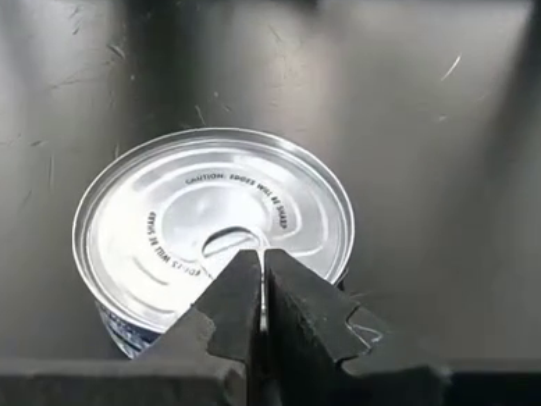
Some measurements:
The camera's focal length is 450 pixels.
What's the camera-distance offset of point (363, 46) beyond point (340, 241)?
=> approximately 6.2 in
Point (505, 14) or point (283, 125): which one is nearer the camera?
=> point (283, 125)
Need to know if point (100, 20) is further from the camera than point (511, 196).
=> yes
Depth reading at point (148, 64)?
=> approximately 10.4 in
Compute the norm of the vector from point (148, 64) to point (340, 241).
=> approximately 7.5 in
Estimate, in the real 3D scene, the distance from point (100, 20) to point (511, 196).
=> approximately 10.9 in
